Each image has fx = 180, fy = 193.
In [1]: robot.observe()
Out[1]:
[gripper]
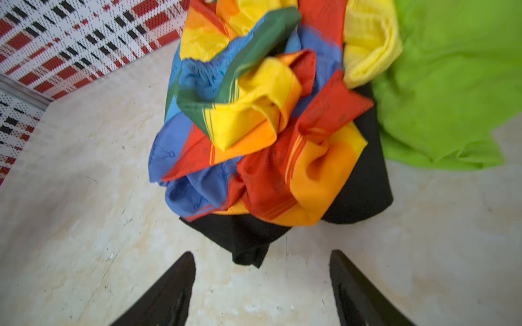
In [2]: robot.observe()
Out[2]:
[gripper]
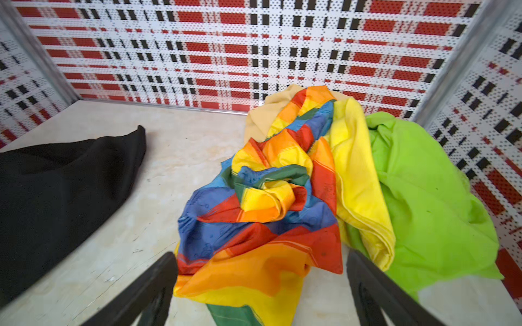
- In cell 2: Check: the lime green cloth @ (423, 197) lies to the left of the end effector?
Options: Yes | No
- No
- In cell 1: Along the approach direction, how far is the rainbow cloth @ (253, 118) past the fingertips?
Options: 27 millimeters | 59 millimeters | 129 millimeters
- 59 millimeters
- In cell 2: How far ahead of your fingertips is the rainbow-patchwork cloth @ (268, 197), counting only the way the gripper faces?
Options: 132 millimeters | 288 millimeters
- 132 millimeters
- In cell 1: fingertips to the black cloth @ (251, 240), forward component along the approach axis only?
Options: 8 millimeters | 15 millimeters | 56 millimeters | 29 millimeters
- 56 millimeters
